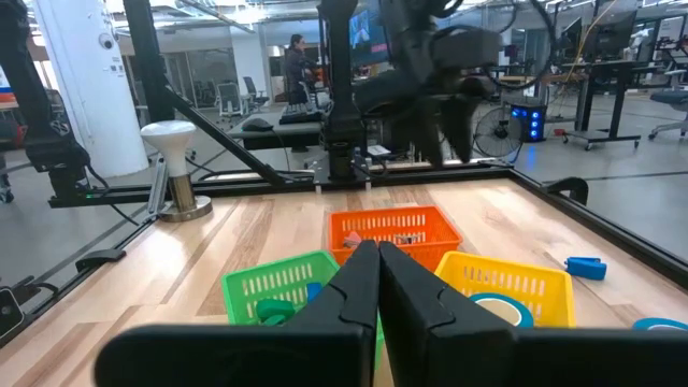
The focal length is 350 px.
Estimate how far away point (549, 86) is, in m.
3.706
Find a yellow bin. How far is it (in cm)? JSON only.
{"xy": [539, 285], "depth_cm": 32.8}
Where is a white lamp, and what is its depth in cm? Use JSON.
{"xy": [166, 134], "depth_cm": 59.6}
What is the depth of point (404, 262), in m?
0.085
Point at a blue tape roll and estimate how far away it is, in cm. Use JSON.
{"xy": [496, 297], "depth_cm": 33.6}
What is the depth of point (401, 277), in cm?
7.7
